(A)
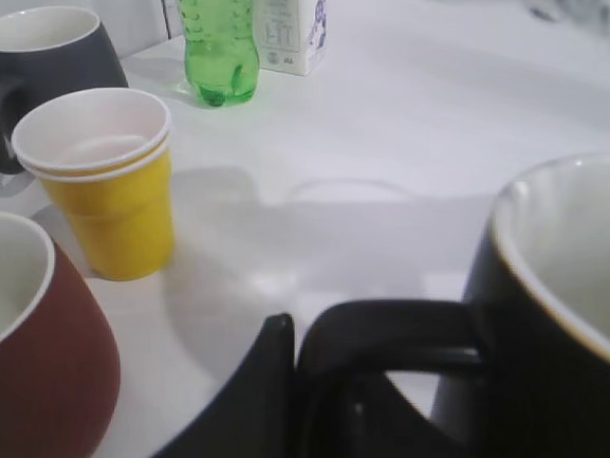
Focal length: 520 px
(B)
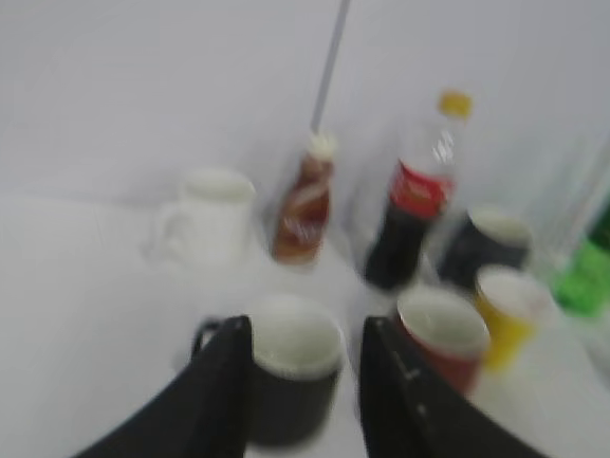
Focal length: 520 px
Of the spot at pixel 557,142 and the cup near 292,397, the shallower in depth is the cup near 292,397.
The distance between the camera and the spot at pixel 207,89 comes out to 588 millimeters.
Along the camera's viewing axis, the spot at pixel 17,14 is 517 millimeters out.
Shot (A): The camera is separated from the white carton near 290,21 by 433 millimeters.
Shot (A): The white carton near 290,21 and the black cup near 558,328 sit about 409 millimeters from each other.
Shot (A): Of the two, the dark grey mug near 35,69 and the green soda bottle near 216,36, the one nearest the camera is the dark grey mug.
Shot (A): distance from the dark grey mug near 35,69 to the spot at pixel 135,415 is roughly 220 millimeters
